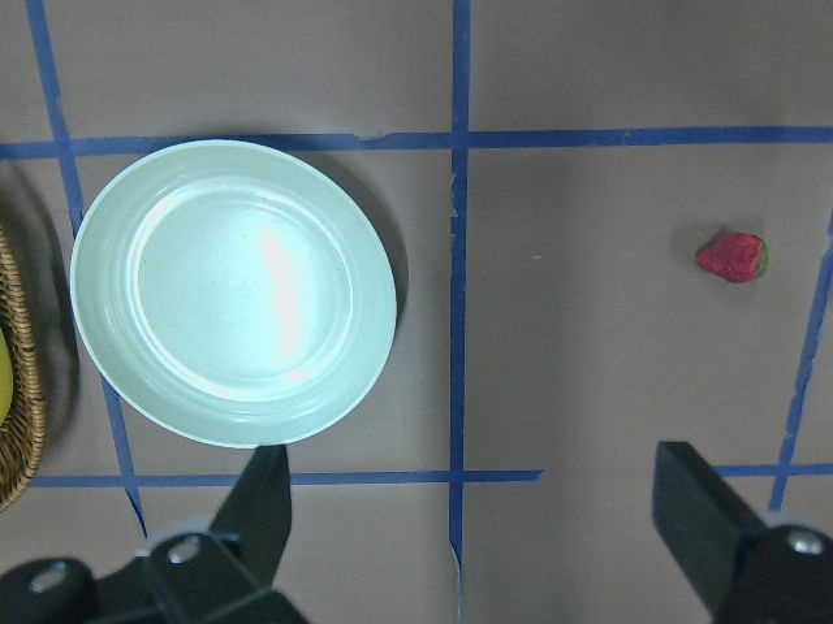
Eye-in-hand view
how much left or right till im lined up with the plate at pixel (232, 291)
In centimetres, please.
The left/right gap between the gripper fingers and the plate at pixel (232, 291) measures 14.0 centimetres to the left.
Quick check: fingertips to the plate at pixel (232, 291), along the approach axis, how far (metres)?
The fingertips would draw level with the plate at pixel (232, 291) after a forward move of 0.229 metres.
